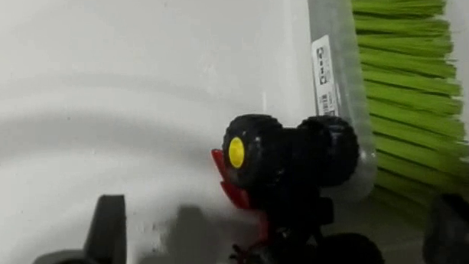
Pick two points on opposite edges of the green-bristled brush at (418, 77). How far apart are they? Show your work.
True span ≈ 4.2 cm
Opposite edges: (363, 84), (456, 73)
Span in pixels = √((456 - 363)² + (84 - 73)²) = 94 px
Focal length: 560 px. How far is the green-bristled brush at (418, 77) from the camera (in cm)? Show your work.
Distance from the camera = focal length × true span / span in pixels = 560 × 4.2 / 94 = 25.0 cm
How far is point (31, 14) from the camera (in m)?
0.226
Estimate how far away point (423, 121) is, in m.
0.252
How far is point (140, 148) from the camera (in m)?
0.239
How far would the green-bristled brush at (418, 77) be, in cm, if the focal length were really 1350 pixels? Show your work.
Distance from the camera = focal length × true span / span in pixels = 1350 × 4.2 / 94 = 60.3 cm
